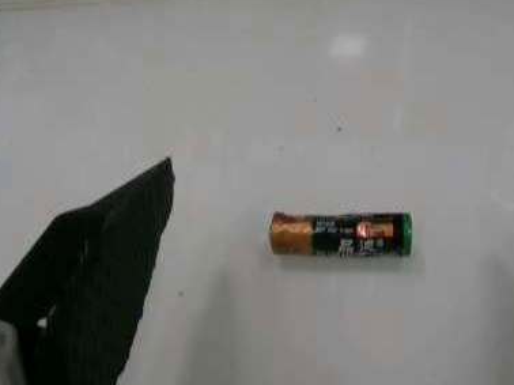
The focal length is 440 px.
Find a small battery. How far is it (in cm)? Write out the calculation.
Location: (358, 234)
Opposite edges: (269, 234), (411, 234)
Size in pixels = 411 - 269 = 142 px
True size ≈ 4.3 cm
Distance from the camera = focal length × true size / size in pixels = 440 × 4.3 / 142 = 13.3 cm
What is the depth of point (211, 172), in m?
0.17
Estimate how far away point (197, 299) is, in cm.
13.1
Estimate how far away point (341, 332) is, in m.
0.12
